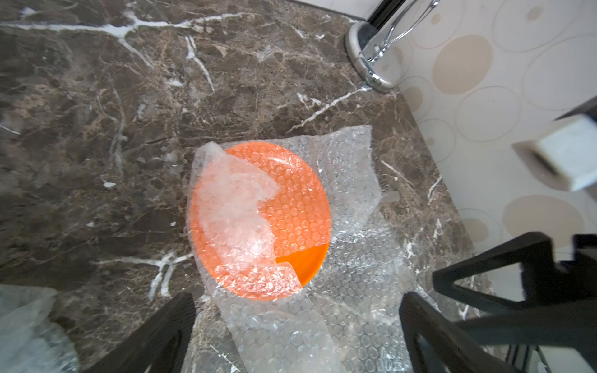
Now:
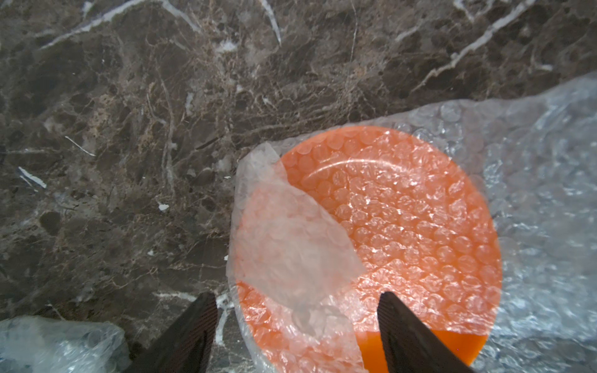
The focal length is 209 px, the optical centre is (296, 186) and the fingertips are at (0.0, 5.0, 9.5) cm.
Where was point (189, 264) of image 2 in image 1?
[135, 231]
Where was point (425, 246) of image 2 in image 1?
[299, 205]
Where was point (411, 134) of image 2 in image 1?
[289, 148]
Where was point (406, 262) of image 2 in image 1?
[291, 215]
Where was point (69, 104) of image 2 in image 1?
out of view
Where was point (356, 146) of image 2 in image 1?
[264, 150]
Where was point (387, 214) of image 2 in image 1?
[281, 189]
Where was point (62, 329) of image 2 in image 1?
out of view
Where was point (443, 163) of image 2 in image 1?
[303, 163]
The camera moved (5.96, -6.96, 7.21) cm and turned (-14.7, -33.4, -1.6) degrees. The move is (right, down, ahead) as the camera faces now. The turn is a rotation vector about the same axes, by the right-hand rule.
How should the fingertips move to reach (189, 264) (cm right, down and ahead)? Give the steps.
Same point in image 1: (135, 231)
Lens distortion: small
Without the rotation = (135, 231) rotated by (14.7, 33.4, 1.6) degrees = (282, 170)
Shift in y = 170 − 264 = -94 px
Pixels from centre = 170 − 186 = -16 px
Depth = (focal length × move down − pixels from centre × move ahead) ÷ shift = (209 × (-6.96) − (-16) × 7.21) ÷ (-94) = (-1454.64 − (-115.36)) ÷ (-94) = -1339.28 ÷ (-94) = 14.2 cm
Right of the camera ≈ -7.2 cm
Down from the camera ≈ 5.0 cm
From the fingertips = (right, down, depth) − fingertips = (-7.2, 5.0, 14.2) − (0.0, 5.0, 9.5) = (-7.2, 0.0, 4.7) cm
Between the fingers? no
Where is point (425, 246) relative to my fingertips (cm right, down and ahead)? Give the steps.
Same point in image 1: (299, 205)
Lens distortion: small
Without the rotation = (299, 205) rotated by (14.7, 33.4, 1.6) degrees = (440, 150)
Shift in y = 150 − 246 = -96 px
Pixels from centre = 150 − 186 = -36 px
Depth = (focal length × move down − pixels from centre × move ahead) ÷ shift = (209 × (-6.96) − (-36) × 7.21) ÷ (-96) = (-1454.64 − (-259.56)) ÷ (-96) = -1195.08 ÷ (-96) = 12.4 cm
Right of the camera ≈ 7.7 cm
Down from the camera ≈ 3.3 cm
From the fingertips = (right, down, depth) − fingertips = (7.7, 3.3, 12.4) − (0.0, 5.0, 9.5) = (7.7, -1.7, 2.9) cm
Between the fingers? no
